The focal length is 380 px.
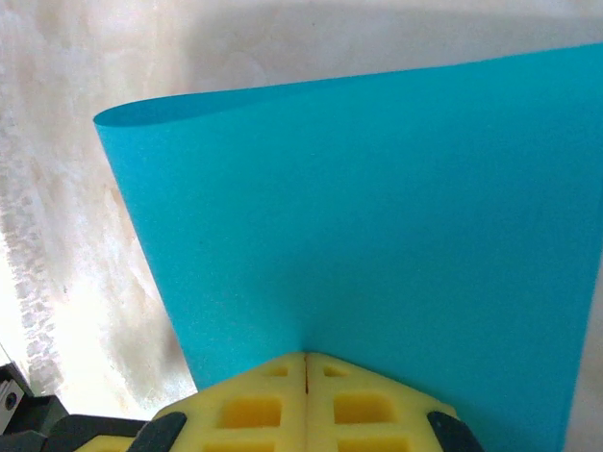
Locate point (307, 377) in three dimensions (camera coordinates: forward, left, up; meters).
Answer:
(0.077, -0.001, -0.031)

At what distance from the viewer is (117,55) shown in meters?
0.12

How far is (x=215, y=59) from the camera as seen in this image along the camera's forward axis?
3.55 inches

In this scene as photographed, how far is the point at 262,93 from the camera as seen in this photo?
0.256 ft

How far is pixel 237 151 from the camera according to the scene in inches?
3.22

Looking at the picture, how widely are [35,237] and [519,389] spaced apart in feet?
0.88

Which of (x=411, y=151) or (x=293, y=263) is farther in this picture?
(x=293, y=263)

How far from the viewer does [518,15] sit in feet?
0.16

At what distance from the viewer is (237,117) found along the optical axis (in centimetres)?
8.0

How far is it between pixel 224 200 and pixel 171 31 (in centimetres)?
4.9

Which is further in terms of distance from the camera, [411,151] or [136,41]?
[136,41]

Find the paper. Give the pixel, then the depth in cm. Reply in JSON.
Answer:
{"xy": [380, 207], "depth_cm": 6.7}

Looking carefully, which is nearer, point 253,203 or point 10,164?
point 253,203

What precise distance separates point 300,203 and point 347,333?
2.9 cm

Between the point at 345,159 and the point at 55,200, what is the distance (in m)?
0.18

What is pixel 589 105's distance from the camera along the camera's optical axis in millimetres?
46

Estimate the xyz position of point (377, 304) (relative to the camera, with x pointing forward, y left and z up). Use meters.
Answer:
(0.074, -0.015, -0.015)

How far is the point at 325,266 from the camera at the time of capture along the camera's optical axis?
0.08 m
